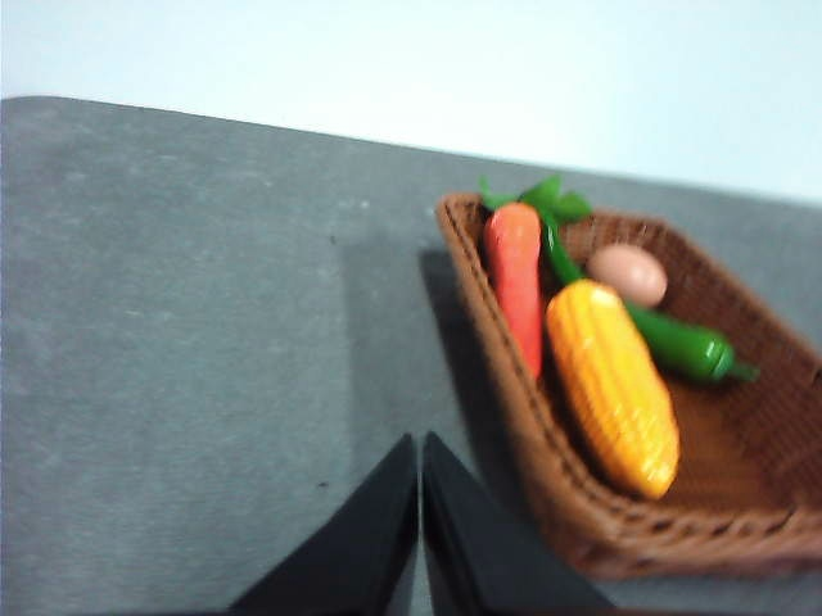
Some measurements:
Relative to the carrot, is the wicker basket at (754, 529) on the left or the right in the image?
Right
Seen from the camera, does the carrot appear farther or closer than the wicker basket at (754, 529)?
Farther
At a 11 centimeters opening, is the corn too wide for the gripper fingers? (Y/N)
N
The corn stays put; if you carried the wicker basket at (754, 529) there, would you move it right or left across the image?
Left
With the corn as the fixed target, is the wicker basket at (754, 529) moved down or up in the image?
Up
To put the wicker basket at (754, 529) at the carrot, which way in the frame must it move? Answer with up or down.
Up
